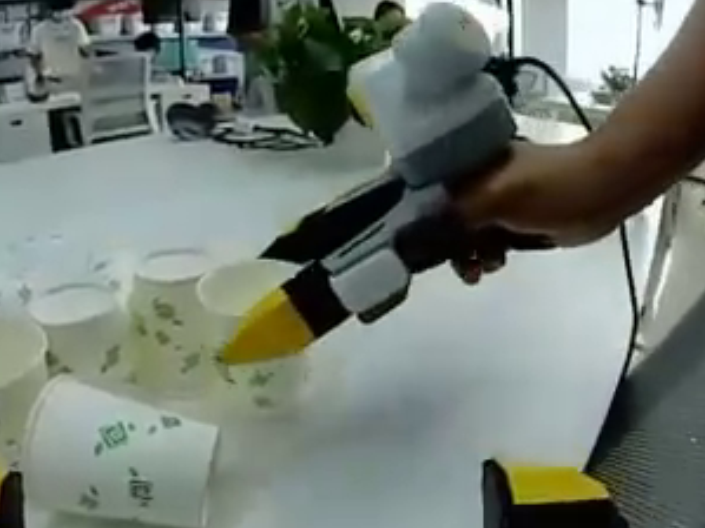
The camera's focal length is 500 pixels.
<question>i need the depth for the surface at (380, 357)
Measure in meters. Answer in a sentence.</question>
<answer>Its depth is about 0.374 m.</answer>
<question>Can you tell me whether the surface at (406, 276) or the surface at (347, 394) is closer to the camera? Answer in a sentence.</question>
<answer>The surface at (406, 276) is closest.</answer>
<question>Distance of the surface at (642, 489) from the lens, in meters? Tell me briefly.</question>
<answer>Estimated at 0.251 m.</answer>
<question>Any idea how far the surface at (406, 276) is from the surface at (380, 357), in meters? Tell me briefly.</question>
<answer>Approximately 0.169 m.</answer>
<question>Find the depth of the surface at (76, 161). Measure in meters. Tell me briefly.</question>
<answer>Approximately 0.962 m.</answer>
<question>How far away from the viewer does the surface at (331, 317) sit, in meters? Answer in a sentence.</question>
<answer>The depth is 0.221 m.</answer>
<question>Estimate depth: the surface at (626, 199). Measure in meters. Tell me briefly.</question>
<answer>0.224 m.</answer>
